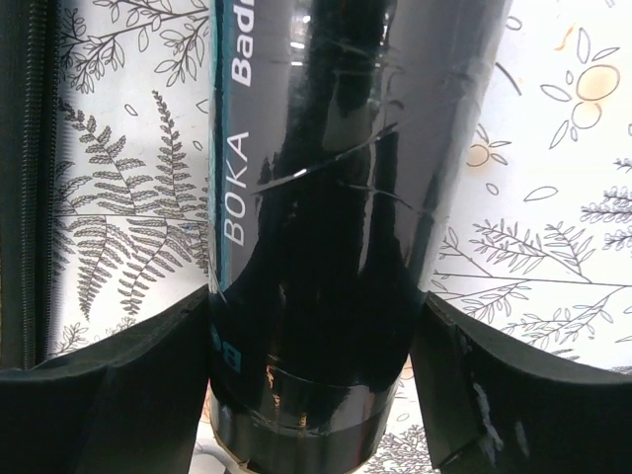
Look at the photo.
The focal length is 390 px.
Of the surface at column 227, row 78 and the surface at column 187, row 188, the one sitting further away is the surface at column 187, row 188.
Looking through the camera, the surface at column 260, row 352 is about one hundred one millimetres away.
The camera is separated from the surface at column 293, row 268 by eighty-nine millimetres.
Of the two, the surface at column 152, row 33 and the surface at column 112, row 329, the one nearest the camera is the surface at column 152, row 33.
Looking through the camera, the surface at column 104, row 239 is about one hundred sixty millimetres away.
